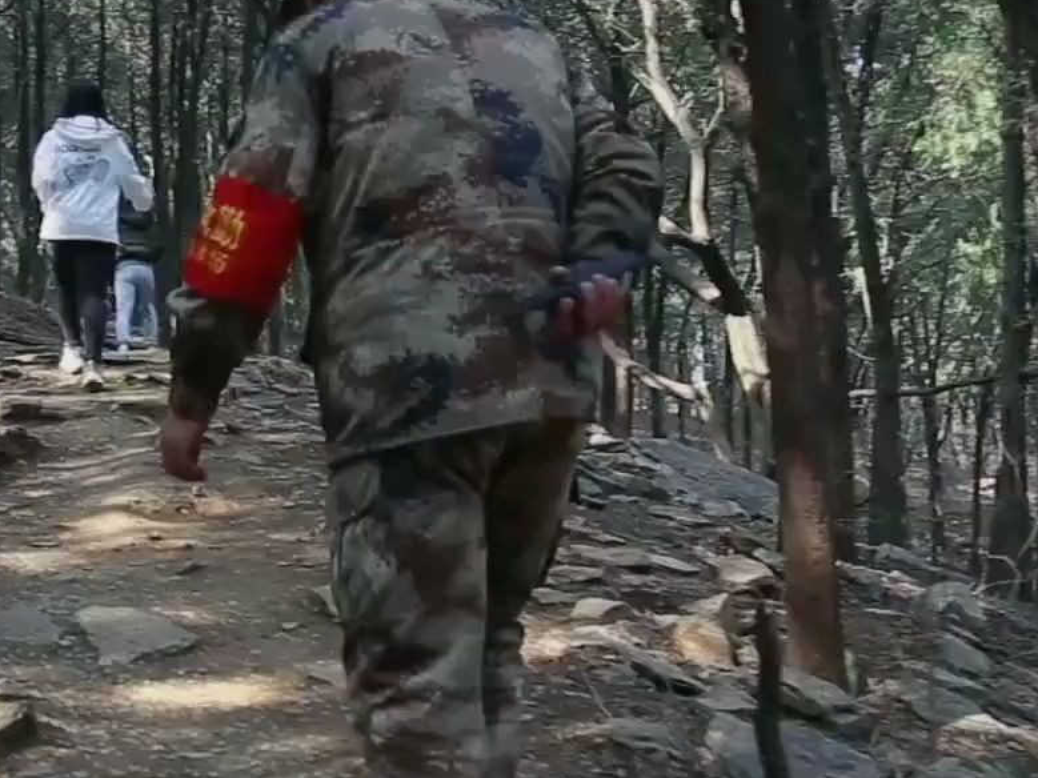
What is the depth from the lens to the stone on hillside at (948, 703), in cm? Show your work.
Opposite edges: (909, 683), (980, 713)
True size parallel to the image plane ≈ 34.5 cm
Size in pixels = √((980 − 909)² + (713 − 683)²) = 77 px
Focal length ≈ 1660 px
Depth = focal length × true size / size in pixels = 1660 × 34.5 / 77 = 743.8 cm
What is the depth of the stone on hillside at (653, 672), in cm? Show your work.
Opposite edges: (616, 643), (699, 695)
True size parallel to the image plane ≈ 35.5 cm
Size in pixels = √((699 − 616)² + (695 − 643)²) = 98 px
Depth = focal length × true size / size in pixels = 1660 × 35.5 / 98 = 601.3 cm
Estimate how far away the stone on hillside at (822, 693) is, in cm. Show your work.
Opposite edges: (781, 686), (855, 715)
True size parallel to the image plane ≈ 28.3 cm
Size in pixels = √((855 − 781)² + (715 − 686)²) = 79 px
Depth = focal length × true size / size in pixels = 1660 × 28.3 / 79 = 594.7 cm
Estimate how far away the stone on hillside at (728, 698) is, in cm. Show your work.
Opposite edges: (693, 699), (754, 706)
True size parallel to the image plane ≈ 21.7 cm
Size in pixels = √((754 − 693)² + (706 − 699)²) = 61 px
Depth = focal length × true size / size in pixels = 1660 × 21.7 / 61 = 590.5 cm
